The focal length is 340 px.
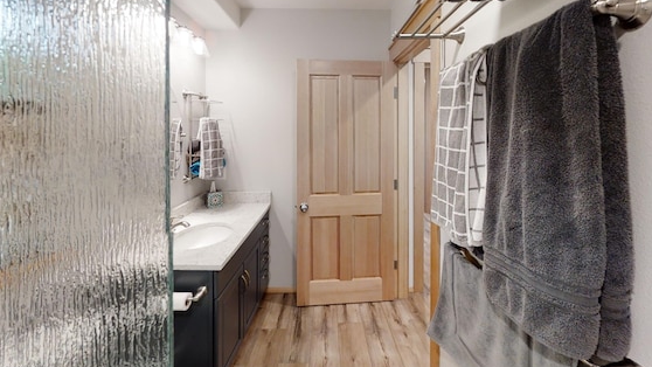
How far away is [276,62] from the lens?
303 cm

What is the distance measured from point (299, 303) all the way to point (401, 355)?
3.19ft

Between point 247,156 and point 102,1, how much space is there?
2.72 metres

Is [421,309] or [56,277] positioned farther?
[421,309]

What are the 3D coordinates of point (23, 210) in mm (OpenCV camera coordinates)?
(-289, 26, 326)

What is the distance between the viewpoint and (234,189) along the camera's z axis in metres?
3.09

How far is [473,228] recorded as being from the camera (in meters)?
0.95

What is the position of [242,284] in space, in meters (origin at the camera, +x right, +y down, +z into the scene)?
(-0.51, 0.62, 2.09)

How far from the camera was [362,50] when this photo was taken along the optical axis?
302 cm

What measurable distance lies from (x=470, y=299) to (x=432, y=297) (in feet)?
2.48

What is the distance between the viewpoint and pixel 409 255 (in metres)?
3.08

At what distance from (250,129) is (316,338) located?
1817 mm

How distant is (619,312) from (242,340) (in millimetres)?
2009

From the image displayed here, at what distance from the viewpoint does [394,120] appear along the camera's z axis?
286cm

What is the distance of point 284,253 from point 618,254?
2736 millimetres

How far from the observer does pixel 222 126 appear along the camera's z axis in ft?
10.0

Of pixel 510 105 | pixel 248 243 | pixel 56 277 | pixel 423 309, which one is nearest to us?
pixel 56 277

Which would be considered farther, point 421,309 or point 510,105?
point 421,309

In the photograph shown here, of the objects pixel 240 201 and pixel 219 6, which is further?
pixel 240 201

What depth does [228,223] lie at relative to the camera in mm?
2356

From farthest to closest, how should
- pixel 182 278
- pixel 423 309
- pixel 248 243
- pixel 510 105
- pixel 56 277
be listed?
1. pixel 423 309
2. pixel 248 243
3. pixel 182 278
4. pixel 510 105
5. pixel 56 277

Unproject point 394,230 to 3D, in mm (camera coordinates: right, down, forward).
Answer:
(583, 404, 2913)

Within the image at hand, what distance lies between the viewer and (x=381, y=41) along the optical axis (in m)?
3.02
